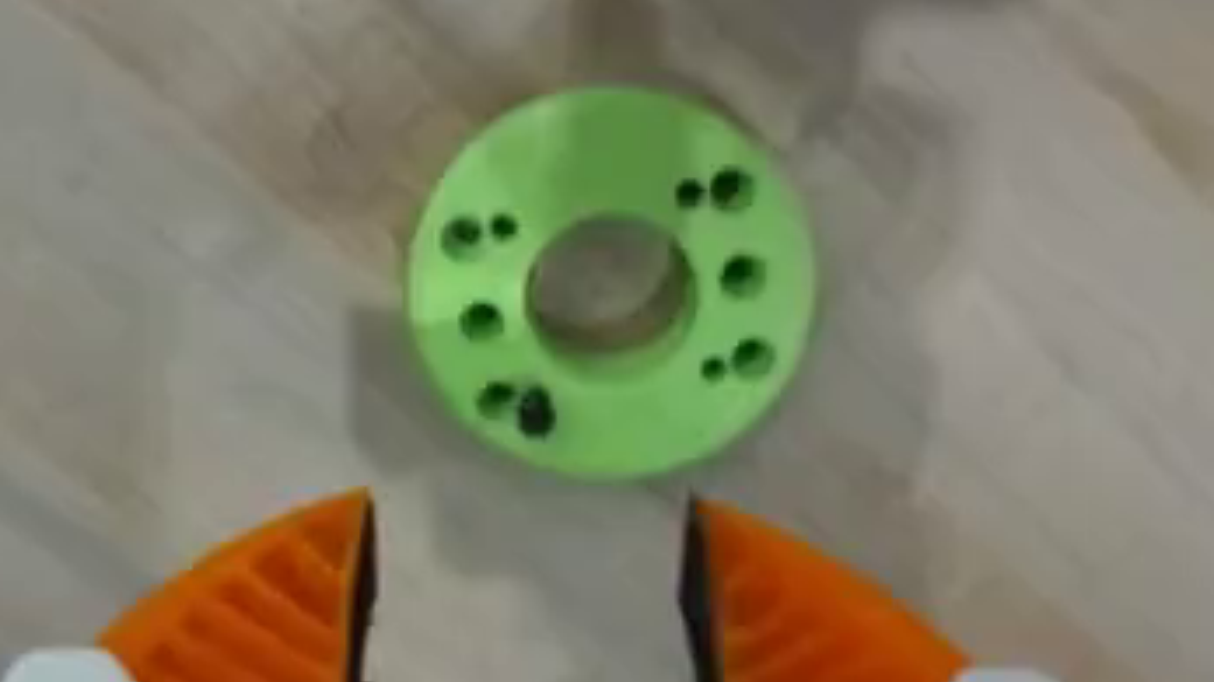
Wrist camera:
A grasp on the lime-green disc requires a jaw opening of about 8.6 centimeters.
